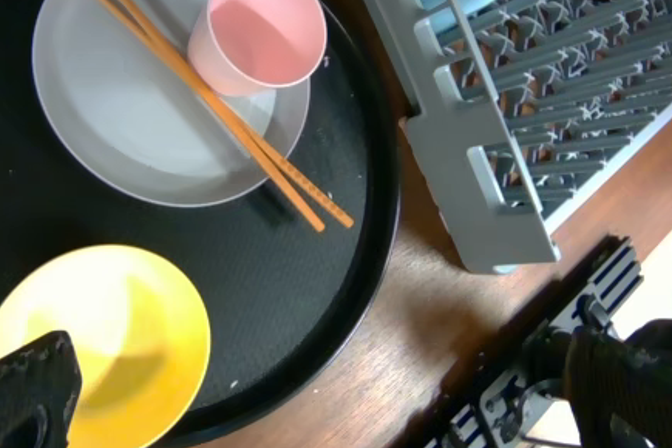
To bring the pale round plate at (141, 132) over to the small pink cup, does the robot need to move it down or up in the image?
up
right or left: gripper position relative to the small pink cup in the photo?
right
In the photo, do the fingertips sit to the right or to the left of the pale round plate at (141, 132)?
right
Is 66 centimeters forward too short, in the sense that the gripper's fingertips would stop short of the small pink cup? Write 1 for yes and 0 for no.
0
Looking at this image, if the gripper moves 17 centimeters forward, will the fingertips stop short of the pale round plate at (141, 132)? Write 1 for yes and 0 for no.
1
